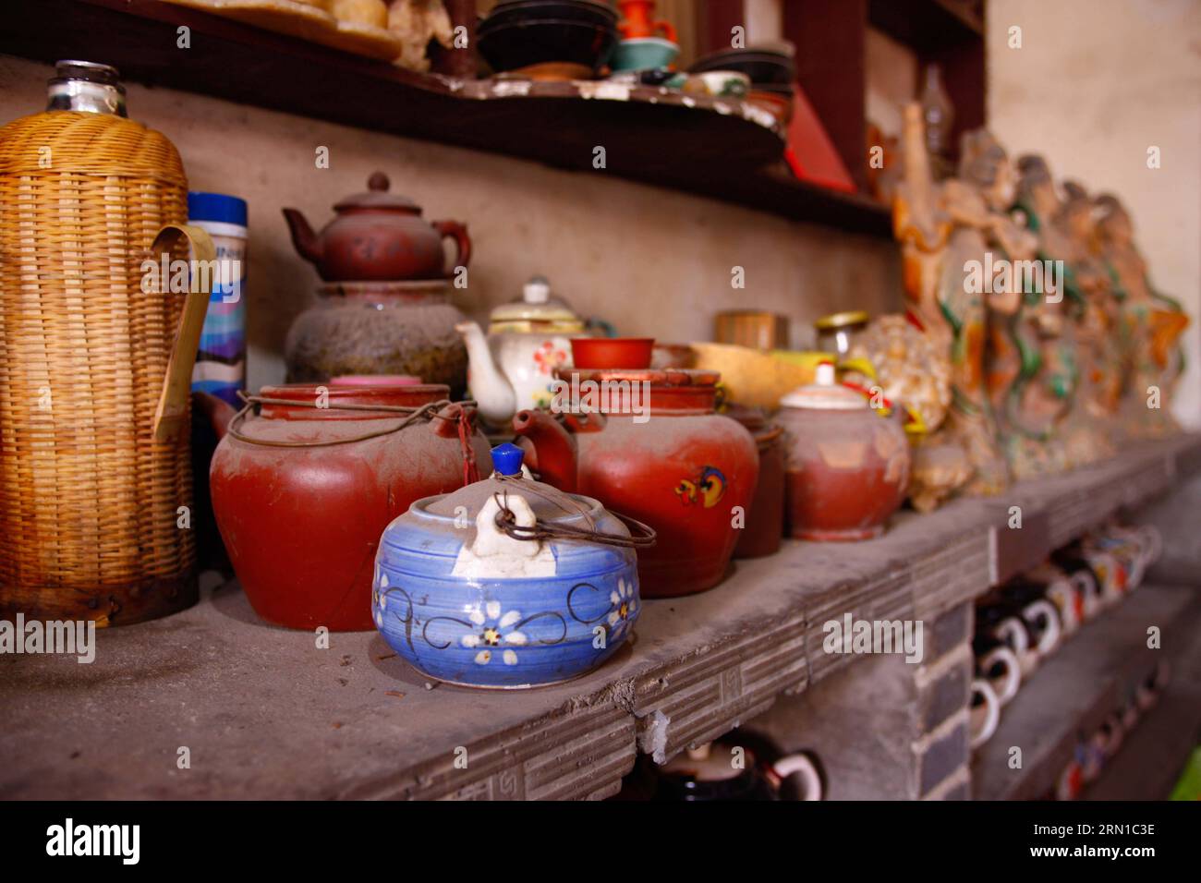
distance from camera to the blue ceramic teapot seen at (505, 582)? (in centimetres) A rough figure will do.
73

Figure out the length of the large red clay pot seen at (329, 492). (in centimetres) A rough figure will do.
18

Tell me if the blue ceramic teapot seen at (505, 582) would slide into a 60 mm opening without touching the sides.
Nope

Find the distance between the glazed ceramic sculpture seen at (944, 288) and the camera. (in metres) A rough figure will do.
1.47

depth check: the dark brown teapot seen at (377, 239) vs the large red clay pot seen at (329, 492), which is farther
dark brown teapot

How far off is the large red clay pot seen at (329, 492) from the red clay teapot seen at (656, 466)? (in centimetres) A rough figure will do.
22

